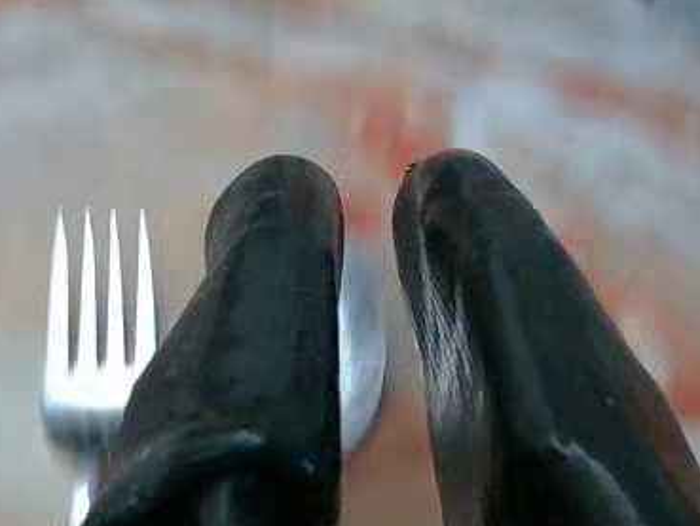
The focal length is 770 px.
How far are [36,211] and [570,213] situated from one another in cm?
15.1

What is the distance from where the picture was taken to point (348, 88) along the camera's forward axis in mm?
266

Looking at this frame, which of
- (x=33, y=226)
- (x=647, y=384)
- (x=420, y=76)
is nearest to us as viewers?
(x=647, y=384)

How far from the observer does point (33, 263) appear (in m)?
0.182

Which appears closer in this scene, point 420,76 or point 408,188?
point 408,188

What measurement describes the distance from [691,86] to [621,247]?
0.394 feet

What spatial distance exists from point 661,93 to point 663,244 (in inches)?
3.80

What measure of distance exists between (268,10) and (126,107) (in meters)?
0.088

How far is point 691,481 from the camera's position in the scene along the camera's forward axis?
0.221 feet

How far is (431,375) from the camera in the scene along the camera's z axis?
8.5 cm

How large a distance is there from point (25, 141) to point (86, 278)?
0.211 ft

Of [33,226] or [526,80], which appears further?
[526,80]

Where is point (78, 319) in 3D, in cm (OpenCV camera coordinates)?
(-6.0, 1.3, 16.7)

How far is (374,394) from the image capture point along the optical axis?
165 millimetres

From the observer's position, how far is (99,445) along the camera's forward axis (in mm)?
147

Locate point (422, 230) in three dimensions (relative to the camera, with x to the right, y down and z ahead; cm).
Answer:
(0.8, -0.4, 8.9)

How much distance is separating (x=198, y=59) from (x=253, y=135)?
48 mm

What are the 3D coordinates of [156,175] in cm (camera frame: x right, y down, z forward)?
(-5.4, -2.4, 21.4)

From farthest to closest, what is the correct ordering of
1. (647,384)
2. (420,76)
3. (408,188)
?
(420,76)
(408,188)
(647,384)

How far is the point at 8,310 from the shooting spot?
0.170 m

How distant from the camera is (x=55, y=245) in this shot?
0.187 m

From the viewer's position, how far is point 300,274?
0.239 ft
